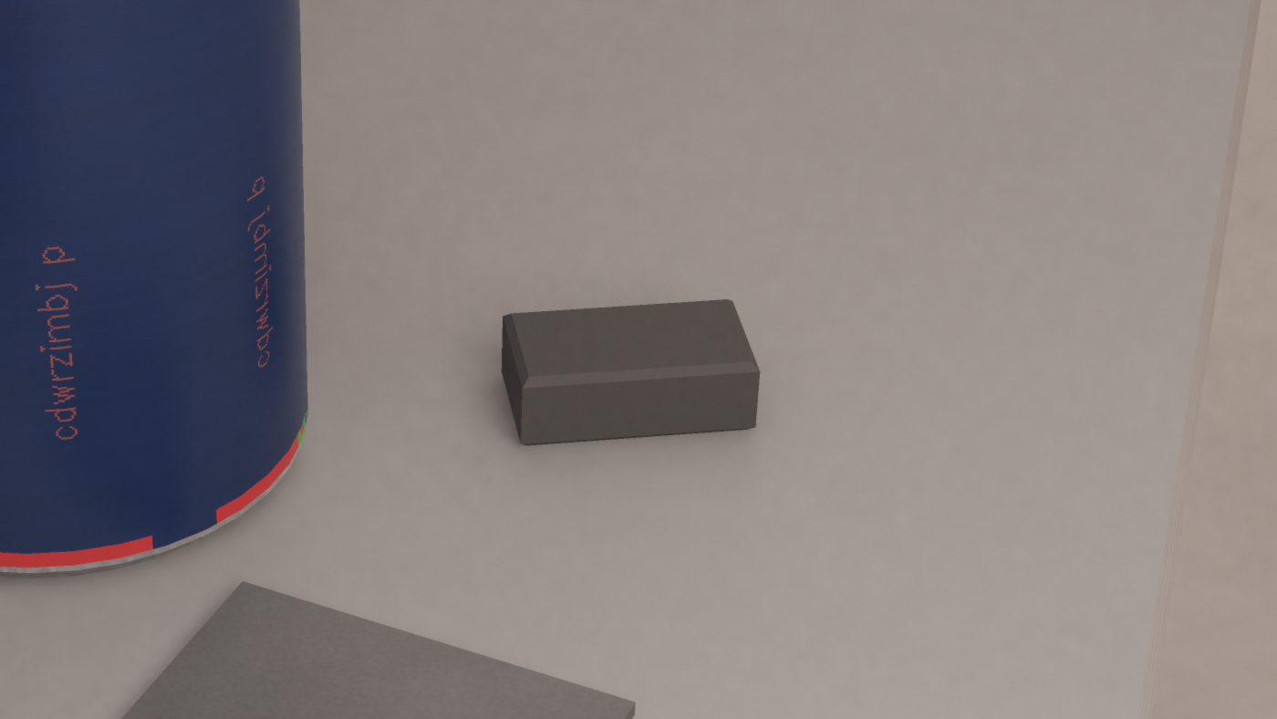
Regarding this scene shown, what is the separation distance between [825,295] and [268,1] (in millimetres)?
130

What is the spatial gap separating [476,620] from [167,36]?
93 mm

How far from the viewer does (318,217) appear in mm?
511

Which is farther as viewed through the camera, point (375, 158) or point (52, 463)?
point (375, 158)

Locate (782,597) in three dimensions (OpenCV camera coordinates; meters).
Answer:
(0.020, 0.033, 0.432)

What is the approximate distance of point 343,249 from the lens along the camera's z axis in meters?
0.503

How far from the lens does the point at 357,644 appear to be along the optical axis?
41.6 cm

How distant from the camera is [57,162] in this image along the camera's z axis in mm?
388

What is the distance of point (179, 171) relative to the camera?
397 mm

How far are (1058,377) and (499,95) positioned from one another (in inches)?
4.85

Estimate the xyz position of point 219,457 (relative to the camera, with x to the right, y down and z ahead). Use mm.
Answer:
(-58, 14, 427)

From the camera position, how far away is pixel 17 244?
1.290 ft

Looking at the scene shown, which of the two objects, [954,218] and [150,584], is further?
[954,218]

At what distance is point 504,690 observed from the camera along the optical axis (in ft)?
1.342

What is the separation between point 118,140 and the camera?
1.278 ft

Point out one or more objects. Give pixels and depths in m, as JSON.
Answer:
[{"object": "block", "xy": [628, 371], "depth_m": 0.455}]

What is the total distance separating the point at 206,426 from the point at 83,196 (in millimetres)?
44

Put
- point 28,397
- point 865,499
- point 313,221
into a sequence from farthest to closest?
1. point 313,221
2. point 865,499
3. point 28,397
